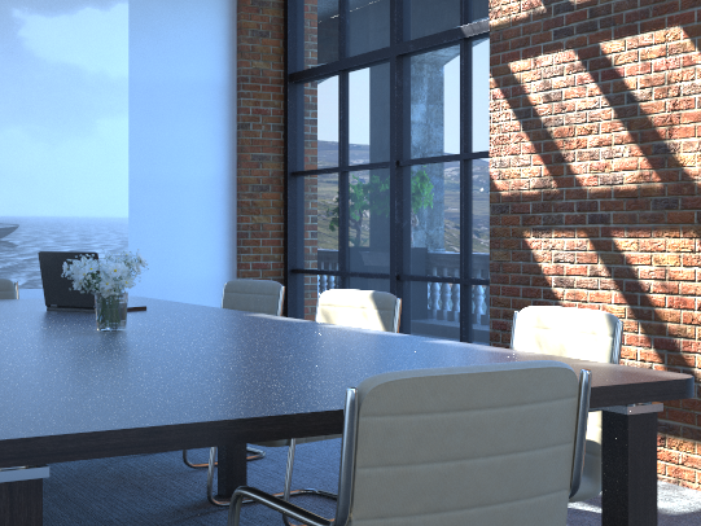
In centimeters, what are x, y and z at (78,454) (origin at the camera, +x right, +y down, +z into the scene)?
(-49, 34, 210)

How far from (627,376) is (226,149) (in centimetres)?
723

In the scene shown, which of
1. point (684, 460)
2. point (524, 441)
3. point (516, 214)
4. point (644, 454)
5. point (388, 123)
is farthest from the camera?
point (388, 123)

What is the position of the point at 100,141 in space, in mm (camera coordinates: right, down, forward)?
(-1998, -972, 9277)

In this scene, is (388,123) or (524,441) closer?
(524,441)

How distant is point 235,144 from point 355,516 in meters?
7.96

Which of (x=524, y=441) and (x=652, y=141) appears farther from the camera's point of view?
(x=652, y=141)

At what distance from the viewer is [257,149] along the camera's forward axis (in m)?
9.81

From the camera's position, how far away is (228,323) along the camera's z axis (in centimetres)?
468

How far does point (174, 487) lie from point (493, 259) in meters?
2.29

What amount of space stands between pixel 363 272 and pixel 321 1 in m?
2.34

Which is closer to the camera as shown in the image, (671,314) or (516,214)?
(671,314)

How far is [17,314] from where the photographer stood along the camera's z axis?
17.3 ft

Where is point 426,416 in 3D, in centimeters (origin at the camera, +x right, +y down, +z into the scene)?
(14, 28, 209)

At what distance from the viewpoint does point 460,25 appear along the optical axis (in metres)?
7.61

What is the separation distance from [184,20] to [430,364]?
7.01 m

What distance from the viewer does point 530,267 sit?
627 cm

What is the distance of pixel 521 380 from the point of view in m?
2.18

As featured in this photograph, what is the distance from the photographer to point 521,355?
3389mm

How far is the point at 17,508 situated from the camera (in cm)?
214

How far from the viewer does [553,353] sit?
383 cm

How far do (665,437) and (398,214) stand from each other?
11.2 ft

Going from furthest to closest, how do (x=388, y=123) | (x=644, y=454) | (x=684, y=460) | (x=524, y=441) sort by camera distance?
1. (x=388, y=123)
2. (x=684, y=460)
3. (x=644, y=454)
4. (x=524, y=441)
